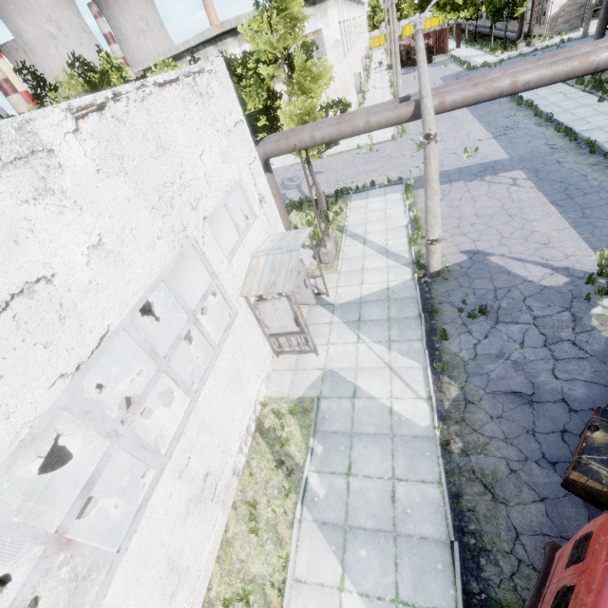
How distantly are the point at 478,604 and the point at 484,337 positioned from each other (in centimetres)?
593

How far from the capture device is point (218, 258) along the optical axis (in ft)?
25.3

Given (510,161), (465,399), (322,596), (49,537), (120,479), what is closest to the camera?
(49,537)

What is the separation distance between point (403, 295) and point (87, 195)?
945 centimetres

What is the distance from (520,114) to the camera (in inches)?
807

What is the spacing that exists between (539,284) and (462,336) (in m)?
3.24

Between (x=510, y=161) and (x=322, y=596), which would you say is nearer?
(x=322, y=596)

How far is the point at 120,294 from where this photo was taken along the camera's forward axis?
4984 millimetres

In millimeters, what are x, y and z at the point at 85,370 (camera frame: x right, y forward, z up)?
(-3154, 4379, -965)

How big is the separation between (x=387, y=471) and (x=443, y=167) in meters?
17.2

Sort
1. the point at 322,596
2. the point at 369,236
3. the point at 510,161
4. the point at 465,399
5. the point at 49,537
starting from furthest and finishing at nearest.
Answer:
the point at 510,161, the point at 369,236, the point at 465,399, the point at 322,596, the point at 49,537

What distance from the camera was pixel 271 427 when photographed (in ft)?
28.2

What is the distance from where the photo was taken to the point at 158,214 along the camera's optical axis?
592 cm

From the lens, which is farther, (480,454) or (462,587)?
(480,454)

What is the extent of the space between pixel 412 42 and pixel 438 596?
201 ft

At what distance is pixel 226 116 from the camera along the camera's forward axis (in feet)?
28.7

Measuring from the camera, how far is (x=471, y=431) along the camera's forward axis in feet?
23.2

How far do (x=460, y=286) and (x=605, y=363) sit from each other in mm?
4223

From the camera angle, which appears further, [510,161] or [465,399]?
[510,161]

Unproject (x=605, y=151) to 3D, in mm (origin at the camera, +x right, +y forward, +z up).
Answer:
(14030, 14141, 7092)

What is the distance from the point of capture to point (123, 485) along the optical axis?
332 inches

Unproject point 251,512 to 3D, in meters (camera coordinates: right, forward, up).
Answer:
(-1.21, 6.99, -4.79)

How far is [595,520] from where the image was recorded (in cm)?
316
